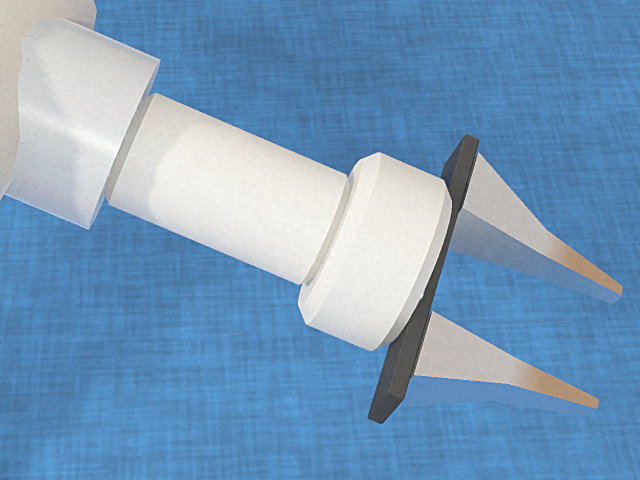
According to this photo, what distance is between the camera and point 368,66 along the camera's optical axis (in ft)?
3.854

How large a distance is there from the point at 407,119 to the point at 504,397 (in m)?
0.603

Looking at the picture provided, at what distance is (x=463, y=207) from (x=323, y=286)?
0.064 metres

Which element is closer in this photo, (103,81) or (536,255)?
(103,81)

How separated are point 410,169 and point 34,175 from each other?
0.129 metres

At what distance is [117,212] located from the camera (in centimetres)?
105.1

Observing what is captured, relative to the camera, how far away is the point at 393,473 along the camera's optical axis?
901 mm

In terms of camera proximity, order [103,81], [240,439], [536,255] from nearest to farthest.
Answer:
[103,81] < [536,255] < [240,439]

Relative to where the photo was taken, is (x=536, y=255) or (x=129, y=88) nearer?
(x=129, y=88)

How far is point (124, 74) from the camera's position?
0.522 m

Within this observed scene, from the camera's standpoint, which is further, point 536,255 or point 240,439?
point 240,439

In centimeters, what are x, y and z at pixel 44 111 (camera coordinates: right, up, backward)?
(-9.0, 4.2, -51.2)

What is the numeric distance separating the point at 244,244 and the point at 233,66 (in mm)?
648

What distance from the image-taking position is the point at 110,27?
1.199 m

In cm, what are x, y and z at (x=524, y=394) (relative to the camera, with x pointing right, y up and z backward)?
(7.1, -5.4, -54.2)

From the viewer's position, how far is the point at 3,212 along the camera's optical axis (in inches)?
41.22

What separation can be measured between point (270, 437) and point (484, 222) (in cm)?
38.6

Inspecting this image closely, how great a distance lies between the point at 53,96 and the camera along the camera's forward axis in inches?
20.14

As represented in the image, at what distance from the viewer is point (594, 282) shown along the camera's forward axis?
57.2 cm

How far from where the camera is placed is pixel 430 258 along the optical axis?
0.526 metres

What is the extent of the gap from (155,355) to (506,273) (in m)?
0.237

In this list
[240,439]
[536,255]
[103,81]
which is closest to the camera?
[103,81]

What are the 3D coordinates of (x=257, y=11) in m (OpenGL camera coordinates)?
(-0.049, 0.179, -1.220)
